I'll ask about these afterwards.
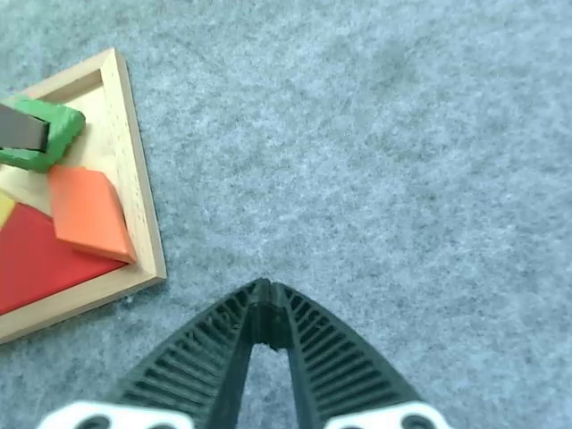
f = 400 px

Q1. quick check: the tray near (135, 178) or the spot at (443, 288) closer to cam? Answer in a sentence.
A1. That would be the spot at (443, 288).

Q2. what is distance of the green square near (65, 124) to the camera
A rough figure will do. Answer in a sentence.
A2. Its depth is about 189 mm.

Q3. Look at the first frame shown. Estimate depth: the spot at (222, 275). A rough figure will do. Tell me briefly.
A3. Somewhere near 161 mm.

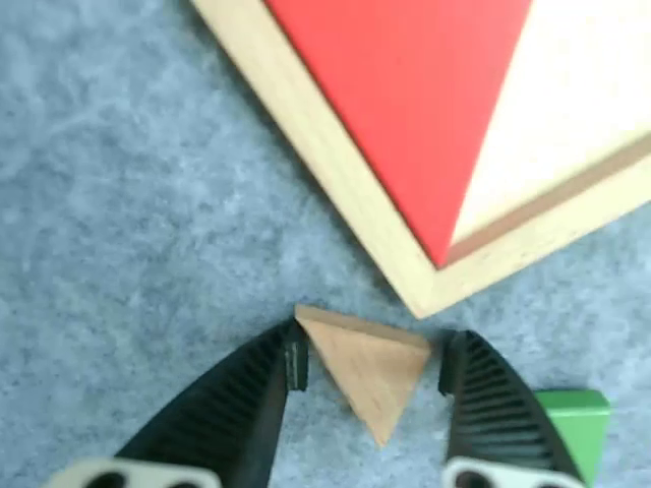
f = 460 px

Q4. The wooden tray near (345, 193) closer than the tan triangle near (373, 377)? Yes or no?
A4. yes

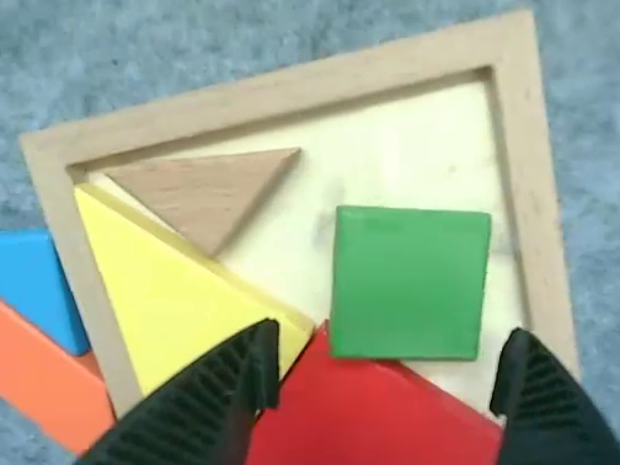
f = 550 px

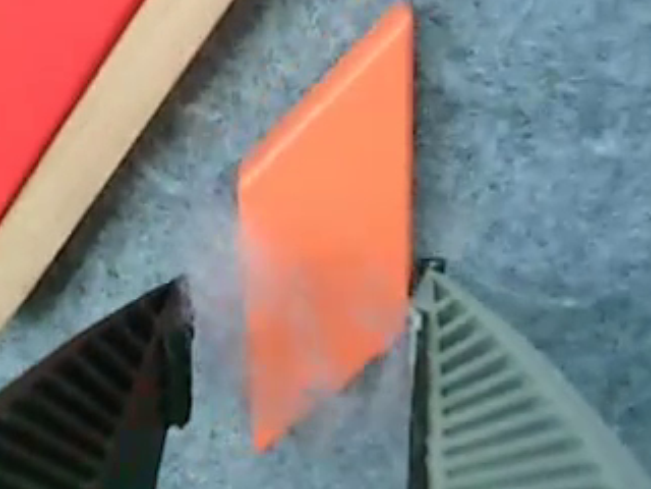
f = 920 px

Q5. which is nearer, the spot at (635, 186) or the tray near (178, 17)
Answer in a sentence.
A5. The tray near (178, 17) is closest.

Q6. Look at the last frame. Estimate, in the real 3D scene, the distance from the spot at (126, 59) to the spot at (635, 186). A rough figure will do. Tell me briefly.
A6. 78 mm

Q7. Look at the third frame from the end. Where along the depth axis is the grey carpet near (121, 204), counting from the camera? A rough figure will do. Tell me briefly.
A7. Roughly 104 mm from the viewpoint.

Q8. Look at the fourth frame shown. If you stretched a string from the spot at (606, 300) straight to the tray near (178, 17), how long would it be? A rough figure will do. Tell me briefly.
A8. Estimated: 81 mm.

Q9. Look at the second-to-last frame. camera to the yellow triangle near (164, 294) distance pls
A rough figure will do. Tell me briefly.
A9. About 141 mm from the camera.

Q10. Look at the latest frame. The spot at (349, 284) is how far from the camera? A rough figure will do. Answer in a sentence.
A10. The spot at (349, 284) sits about 139 mm away.

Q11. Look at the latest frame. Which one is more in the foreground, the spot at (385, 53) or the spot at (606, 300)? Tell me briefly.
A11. Going with the spot at (385, 53).

